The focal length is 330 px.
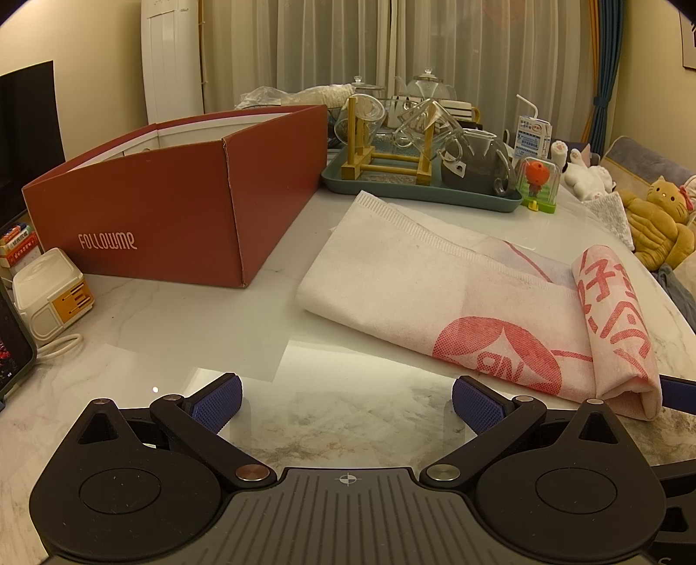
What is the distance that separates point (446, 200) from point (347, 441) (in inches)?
11.83

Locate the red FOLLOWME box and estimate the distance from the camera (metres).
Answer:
[174,204], 0.181 metres

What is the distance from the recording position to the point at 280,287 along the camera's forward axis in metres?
0.221

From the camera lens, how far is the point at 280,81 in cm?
265.2

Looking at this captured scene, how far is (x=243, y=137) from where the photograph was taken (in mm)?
173

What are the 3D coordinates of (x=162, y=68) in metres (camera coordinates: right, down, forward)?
(-1.563, -1.950, 1.891)

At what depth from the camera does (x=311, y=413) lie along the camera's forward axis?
0.472 ft

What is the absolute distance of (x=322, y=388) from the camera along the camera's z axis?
0.512 ft

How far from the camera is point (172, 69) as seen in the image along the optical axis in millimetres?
1990

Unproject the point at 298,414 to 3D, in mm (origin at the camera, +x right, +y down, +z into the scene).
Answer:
(-23, 53, 143)

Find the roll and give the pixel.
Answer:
[614, 322]

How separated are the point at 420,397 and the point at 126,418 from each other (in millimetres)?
126

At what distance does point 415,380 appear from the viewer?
0.159 meters

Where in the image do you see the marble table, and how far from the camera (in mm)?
(174,322), 190 mm

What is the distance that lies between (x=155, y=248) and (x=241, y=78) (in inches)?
130.07

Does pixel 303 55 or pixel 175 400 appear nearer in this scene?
pixel 175 400

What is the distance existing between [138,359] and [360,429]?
135 millimetres

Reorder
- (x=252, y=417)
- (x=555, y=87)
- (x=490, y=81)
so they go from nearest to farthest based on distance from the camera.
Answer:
(x=252, y=417) < (x=555, y=87) < (x=490, y=81)

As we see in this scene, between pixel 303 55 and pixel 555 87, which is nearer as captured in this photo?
pixel 555 87

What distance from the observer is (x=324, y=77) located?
2734 millimetres
